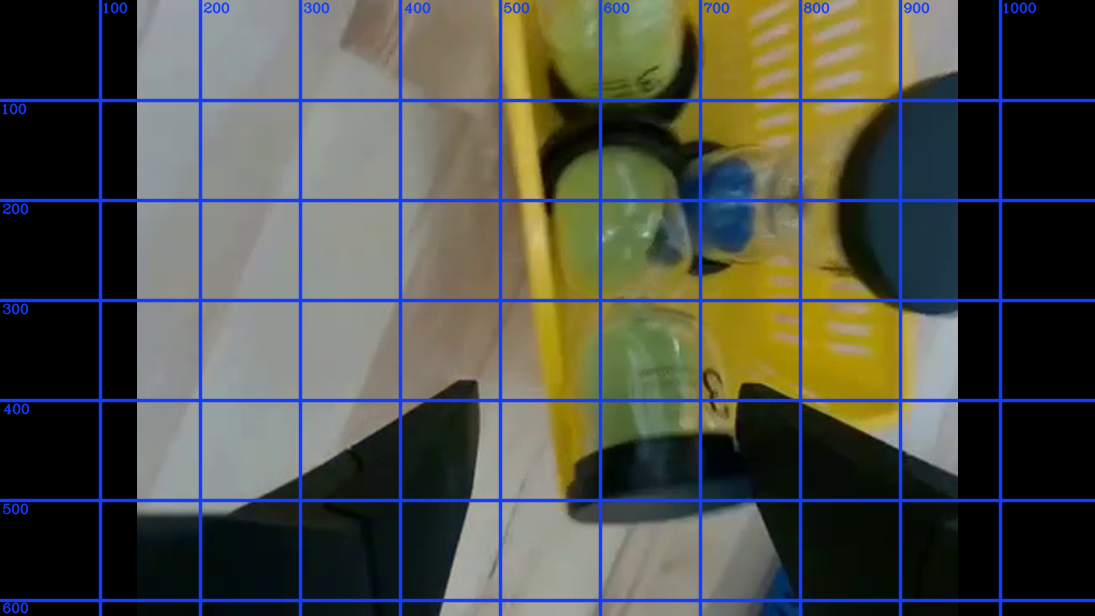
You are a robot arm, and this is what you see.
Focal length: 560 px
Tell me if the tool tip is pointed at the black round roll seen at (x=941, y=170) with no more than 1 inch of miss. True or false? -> False.
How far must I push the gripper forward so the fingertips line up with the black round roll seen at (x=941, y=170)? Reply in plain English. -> About 0.4 inches along the axis.
